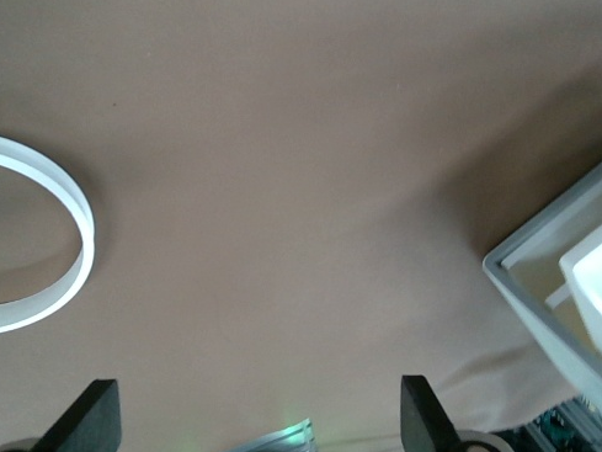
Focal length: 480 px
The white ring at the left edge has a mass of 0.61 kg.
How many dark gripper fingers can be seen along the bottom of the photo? Two dark gripper fingers can be seen.
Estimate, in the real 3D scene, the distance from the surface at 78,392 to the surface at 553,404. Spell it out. Seventy-nine centimetres
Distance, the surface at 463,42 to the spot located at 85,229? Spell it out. Thirty-three centimetres
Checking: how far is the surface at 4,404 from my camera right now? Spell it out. Forty-four centimetres
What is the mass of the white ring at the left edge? 0.61 kg
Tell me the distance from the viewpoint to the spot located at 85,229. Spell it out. Thirty-five centimetres
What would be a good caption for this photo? A wrist camera view of an open gripper over a plain surface, with a white ring at the left and a pale container at the right.
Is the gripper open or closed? The gripper is open, with a wide gap between its fingers.
